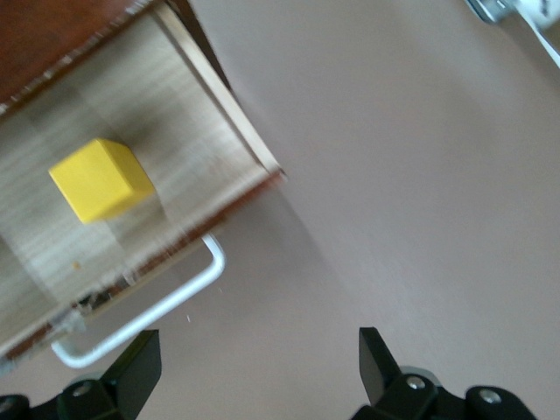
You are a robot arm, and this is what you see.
> If you cropped rows off the bottom of the photo one at a time, which of the yellow block at [101, 179] or the handle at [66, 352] would disappear first?
the handle
> Hit the handle from its left side, as seen in the image: would it move toward the picture's middle?
yes
> To slide the handle to the nearest side edge of the photo, which way should it move, left or right?
left
> Sorting by position in the frame with the lowest in the image listed first, which of the yellow block at [101, 179] or the handle comes first?
the handle
> Which half of the photo could be discarded by mistake without losing the yellow block at [101, 179], right or left?
right
> Which way should the yellow block at [101, 179] slide to reach the farther side edge of the photo, right or left?
right
